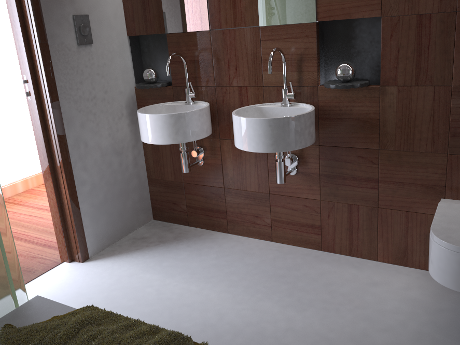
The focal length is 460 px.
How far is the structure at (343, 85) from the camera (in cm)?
230.5
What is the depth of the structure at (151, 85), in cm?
293.6
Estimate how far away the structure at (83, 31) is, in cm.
261.2
